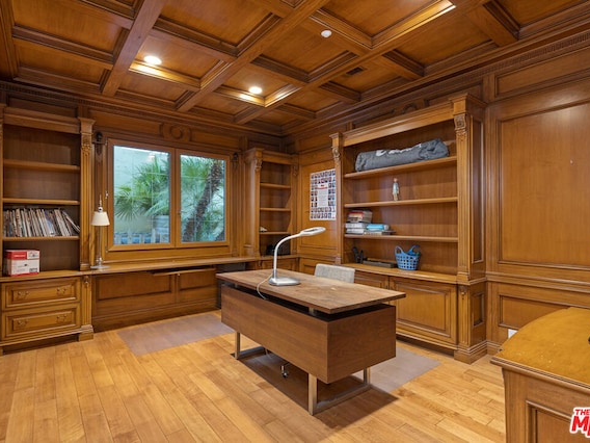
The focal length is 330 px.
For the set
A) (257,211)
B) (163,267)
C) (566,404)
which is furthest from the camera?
(257,211)

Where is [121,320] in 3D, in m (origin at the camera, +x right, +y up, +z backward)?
(-2.15, -1.23, -4.06)

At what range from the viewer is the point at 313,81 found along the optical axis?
355 centimetres

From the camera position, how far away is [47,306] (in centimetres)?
330

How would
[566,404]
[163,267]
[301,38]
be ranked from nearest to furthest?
[566,404]
[301,38]
[163,267]

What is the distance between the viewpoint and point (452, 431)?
203 cm

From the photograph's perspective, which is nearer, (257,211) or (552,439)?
(552,439)

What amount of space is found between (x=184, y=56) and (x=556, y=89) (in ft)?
10.8

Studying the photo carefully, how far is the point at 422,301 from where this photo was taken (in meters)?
3.43

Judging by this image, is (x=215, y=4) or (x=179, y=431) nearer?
(x=179, y=431)

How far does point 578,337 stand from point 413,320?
2165 millimetres

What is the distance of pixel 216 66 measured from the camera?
3.32 metres

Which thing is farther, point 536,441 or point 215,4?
point 215,4

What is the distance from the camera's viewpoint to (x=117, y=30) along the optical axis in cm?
271

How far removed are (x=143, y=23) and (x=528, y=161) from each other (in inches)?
133

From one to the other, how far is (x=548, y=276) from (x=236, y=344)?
109 inches

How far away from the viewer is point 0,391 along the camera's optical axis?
2.44 m

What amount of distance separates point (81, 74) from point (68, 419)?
323 cm

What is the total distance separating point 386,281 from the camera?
369 centimetres

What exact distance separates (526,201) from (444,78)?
1472 millimetres

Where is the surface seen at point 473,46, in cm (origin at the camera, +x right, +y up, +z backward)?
(161, 159, -305)

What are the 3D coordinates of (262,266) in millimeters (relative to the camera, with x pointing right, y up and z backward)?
(-490, -673, -4939)

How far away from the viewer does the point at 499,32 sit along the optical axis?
2723 mm
